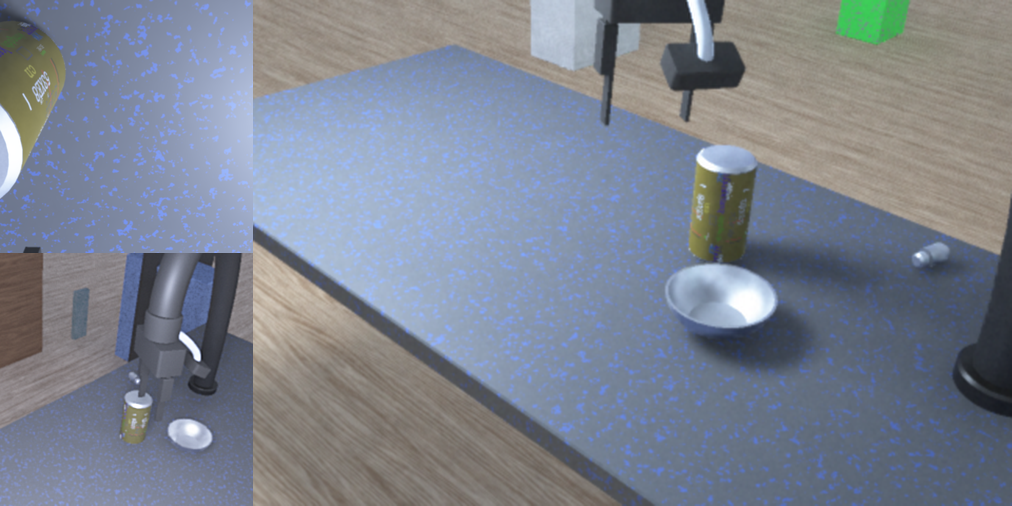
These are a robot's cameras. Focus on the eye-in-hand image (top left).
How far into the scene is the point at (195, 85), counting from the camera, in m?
approximately 0.256 m
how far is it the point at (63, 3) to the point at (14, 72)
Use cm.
approximately 9.1 cm
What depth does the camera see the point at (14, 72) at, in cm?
approximately 16.2 cm
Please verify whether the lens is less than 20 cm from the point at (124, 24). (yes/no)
no
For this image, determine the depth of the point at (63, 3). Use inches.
approximately 9.1 in
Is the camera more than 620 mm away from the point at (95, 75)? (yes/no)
no
